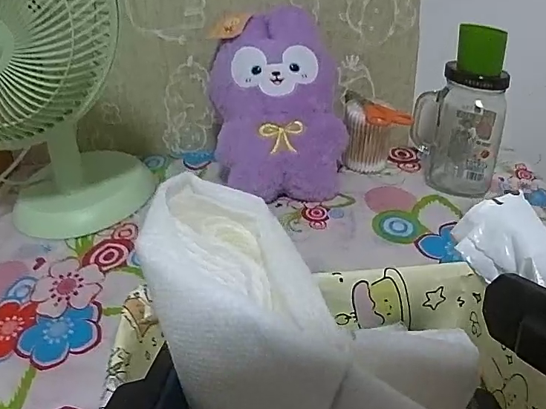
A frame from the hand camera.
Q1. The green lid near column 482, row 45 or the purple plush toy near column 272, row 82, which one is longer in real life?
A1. The purple plush toy

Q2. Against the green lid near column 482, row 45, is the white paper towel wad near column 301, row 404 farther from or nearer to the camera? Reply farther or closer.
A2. Closer

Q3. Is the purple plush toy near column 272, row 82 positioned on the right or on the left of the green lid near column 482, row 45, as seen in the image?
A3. Left

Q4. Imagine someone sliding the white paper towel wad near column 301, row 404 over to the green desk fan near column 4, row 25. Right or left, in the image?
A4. Left

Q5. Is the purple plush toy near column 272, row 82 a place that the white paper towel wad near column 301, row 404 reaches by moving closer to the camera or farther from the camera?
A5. Farther

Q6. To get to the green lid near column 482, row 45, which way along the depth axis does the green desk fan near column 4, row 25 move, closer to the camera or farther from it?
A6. Farther

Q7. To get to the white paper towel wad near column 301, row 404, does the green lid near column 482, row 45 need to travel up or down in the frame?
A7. Down

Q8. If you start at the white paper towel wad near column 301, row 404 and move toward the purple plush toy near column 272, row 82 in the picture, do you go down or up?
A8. Up

